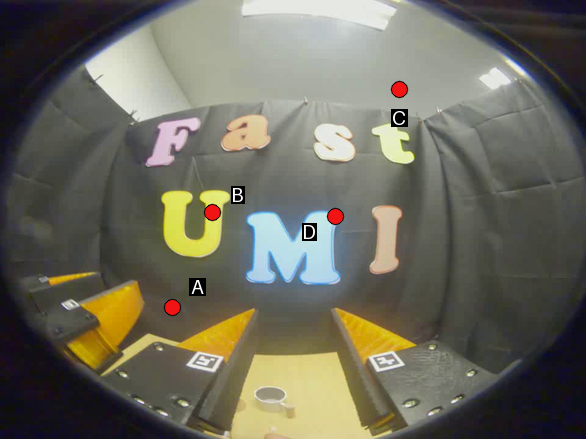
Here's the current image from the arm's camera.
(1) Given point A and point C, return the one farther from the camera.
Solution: point C
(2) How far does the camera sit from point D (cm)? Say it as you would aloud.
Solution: seventy-six centimetres
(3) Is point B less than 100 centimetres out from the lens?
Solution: yes
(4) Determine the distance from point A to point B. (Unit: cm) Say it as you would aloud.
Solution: fifty centimetres
